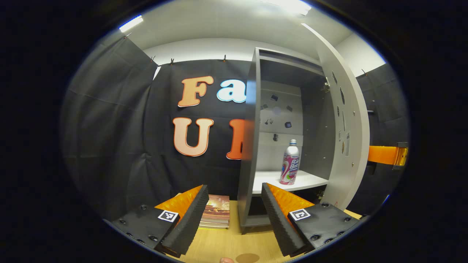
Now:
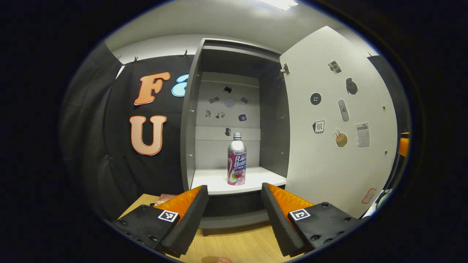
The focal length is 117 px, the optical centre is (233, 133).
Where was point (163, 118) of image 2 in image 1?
[211, 121]
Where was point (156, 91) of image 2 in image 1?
[201, 94]
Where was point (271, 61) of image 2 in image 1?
[316, 74]
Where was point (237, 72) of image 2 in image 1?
[282, 81]
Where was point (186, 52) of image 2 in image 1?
[225, 57]
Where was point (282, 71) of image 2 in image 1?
[326, 84]
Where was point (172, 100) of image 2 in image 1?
[217, 105]
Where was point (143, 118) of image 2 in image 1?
[188, 120]
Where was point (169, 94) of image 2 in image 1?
[214, 98]
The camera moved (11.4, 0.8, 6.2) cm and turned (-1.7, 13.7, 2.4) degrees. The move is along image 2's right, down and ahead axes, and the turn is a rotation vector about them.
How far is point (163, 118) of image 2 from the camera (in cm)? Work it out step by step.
Same point in image 1: (211, 121)
Lens distortion: too large to triangulate
Depth by eye ≈ 67.6 cm
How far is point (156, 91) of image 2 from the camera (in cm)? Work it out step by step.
Same point in image 1: (201, 94)
Lens distortion: too large to triangulate
Depth by eye ≈ 67.7 cm
